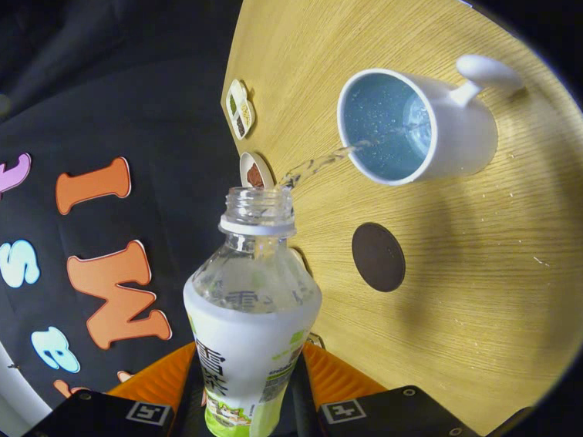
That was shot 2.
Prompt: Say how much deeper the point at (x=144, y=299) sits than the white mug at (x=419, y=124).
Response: approximately 43.1cm

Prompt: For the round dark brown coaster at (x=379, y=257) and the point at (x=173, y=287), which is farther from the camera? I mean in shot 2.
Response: the point at (x=173, y=287)

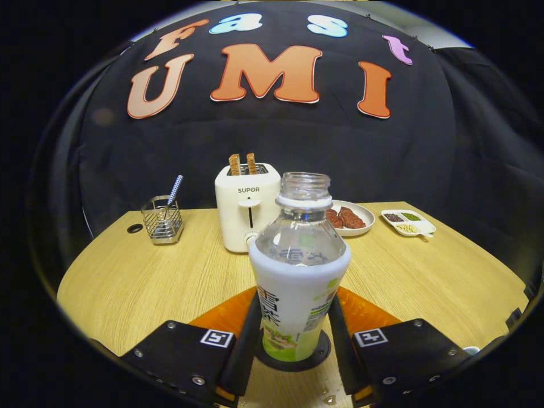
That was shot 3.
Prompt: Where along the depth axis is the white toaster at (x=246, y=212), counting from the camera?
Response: approximately 33.1cm

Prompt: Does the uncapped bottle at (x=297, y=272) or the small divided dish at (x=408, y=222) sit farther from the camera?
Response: the small divided dish

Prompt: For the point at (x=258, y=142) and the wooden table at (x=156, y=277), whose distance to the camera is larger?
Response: the point at (x=258, y=142)

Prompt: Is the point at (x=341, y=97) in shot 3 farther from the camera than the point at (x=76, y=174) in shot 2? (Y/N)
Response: N

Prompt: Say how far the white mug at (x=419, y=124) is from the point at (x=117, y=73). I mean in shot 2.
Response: approximately 118.1cm

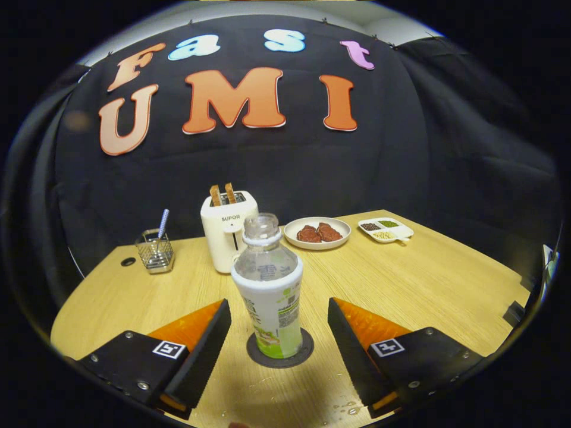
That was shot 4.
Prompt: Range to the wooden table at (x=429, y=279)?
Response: approximately 32.5cm

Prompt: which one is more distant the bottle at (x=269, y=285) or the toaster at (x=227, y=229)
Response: the toaster

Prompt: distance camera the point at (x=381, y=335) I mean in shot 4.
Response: approximately 8.0cm

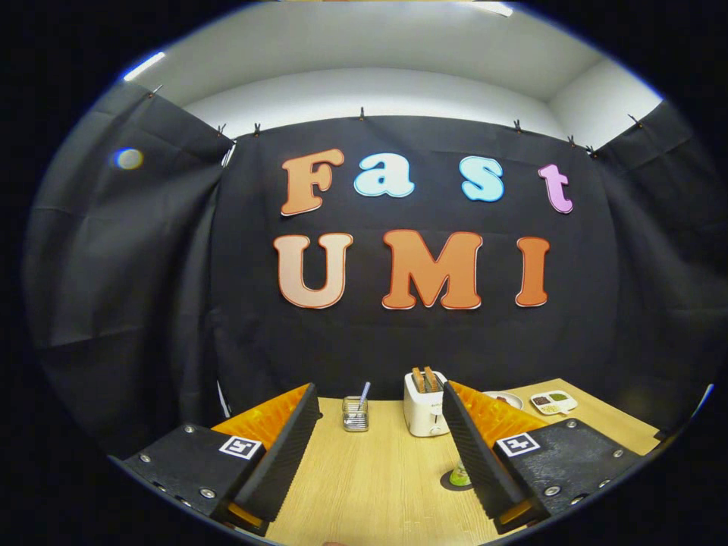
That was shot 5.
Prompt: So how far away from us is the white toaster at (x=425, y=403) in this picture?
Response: approximately 53.5cm

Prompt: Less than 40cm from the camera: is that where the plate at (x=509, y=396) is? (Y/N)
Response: N

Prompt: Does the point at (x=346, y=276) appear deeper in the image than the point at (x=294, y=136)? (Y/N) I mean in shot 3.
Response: N

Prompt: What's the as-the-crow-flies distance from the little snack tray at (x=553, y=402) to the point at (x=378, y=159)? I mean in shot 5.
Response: approximately 128.0cm

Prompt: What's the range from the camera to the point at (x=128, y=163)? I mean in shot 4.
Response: approximately 49.7cm

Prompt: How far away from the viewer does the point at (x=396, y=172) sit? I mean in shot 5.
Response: approximately 91.1cm

